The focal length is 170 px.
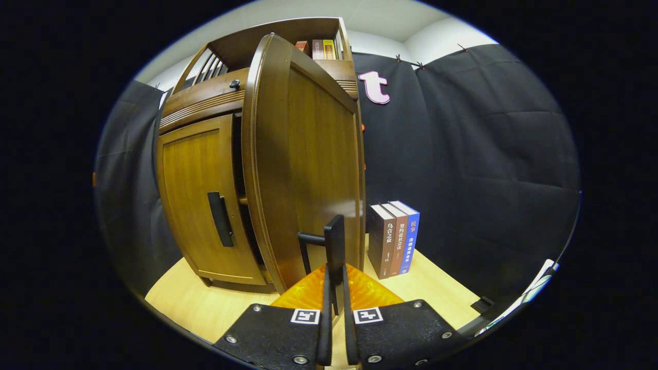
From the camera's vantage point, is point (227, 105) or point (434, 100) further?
point (434, 100)

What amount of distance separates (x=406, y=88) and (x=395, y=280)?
4.287ft

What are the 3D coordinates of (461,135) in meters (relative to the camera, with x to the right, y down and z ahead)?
(0.788, -0.364, 0.704)

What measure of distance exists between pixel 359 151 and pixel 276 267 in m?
0.314

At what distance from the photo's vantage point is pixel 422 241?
1015 millimetres

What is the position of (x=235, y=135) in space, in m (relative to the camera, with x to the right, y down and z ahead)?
(-0.227, -0.146, 0.326)

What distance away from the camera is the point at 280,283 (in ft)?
0.460

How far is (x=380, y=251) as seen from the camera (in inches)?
19.49

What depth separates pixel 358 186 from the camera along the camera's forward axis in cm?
37.1

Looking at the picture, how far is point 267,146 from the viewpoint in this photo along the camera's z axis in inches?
4.92

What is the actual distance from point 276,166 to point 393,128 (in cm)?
97.0

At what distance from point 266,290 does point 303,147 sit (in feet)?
1.919

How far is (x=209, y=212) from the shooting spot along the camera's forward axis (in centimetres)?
33.1

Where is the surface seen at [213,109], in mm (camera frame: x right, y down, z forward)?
(-290, -225, 281)

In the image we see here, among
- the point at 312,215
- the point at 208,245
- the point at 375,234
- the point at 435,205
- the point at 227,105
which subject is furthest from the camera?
the point at 435,205

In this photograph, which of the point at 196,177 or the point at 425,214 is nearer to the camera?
the point at 196,177

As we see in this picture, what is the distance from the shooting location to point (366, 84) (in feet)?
2.756

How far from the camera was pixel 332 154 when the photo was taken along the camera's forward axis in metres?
0.247

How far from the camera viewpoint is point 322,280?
10.8 cm

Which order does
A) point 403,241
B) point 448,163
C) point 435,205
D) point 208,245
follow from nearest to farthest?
point 208,245, point 403,241, point 448,163, point 435,205

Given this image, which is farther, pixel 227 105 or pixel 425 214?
pixel 425 214

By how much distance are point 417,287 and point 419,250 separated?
0.745 m

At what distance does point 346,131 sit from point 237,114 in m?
0.262
